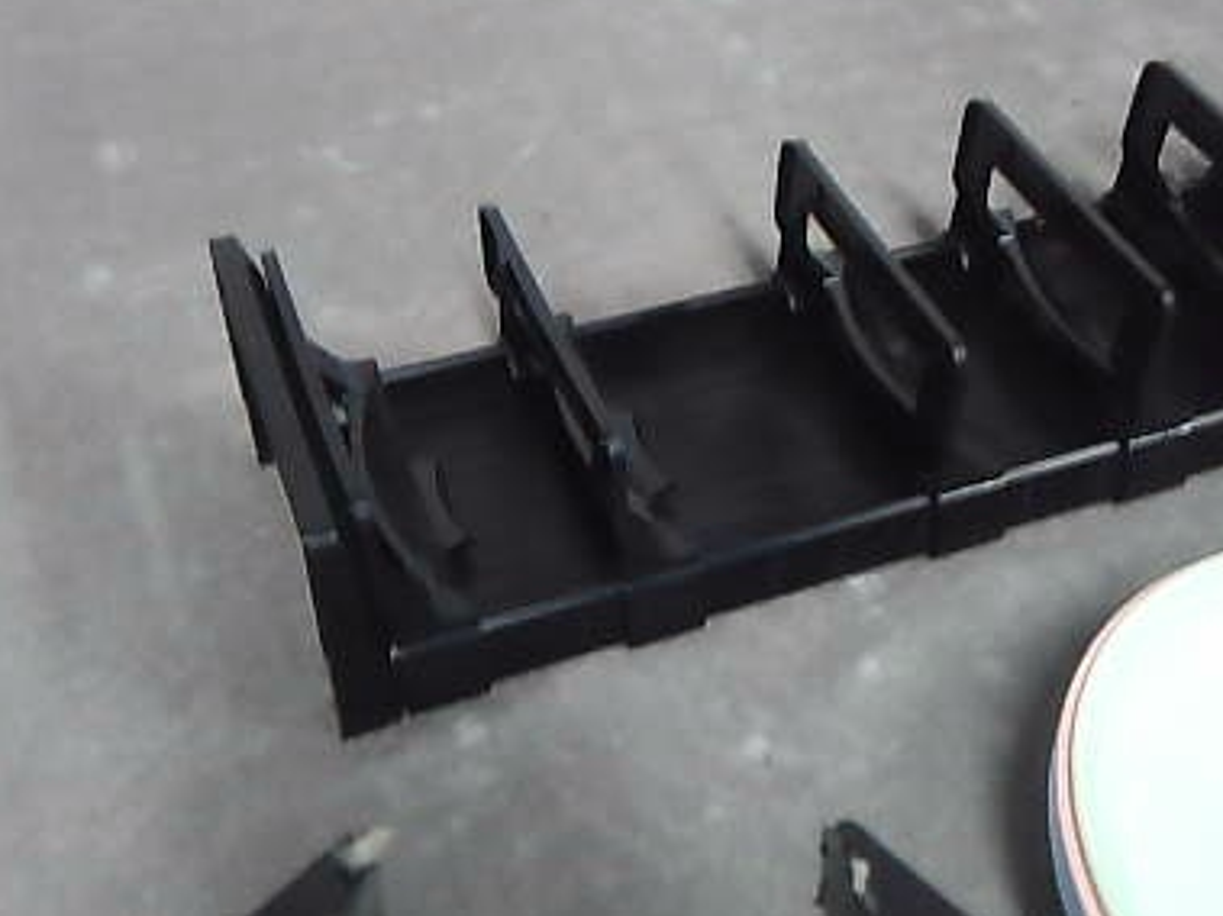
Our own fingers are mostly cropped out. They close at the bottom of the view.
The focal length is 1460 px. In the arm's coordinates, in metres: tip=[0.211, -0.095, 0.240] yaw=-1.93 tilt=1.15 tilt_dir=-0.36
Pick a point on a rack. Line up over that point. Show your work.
Rack: at (908, 395)
Going straight down, the gripper lands: below the image
Offset right in the image ~ 0.087 m
Offset up in the image ~ 0.259 m
Image right, in the arm's axes = (cos(yaw), sin(yaw)) = (cos(-1.93), sin(-1.93)) = (-0.352, -0.936)
Image up, in the arm's axes = (-sin(yaw), cos(yaw)) = (0.936, -0.352)
Move = offset right * image right + offset up * image up = 0.087 * (-0.352, -0.936) + 0.259 * (0.936, -0.352) = (0.212, -0.173) m
Target = tip + move = (0.211, -0.095) + (0.212, -0.173) = (0.423, -0.268) m
Length of the move = sqrt(0.212**2 + (-0.173)**2) = 0.274 m
Already lined up (within 0.02 m)? 0.274 >= 0.02, so no
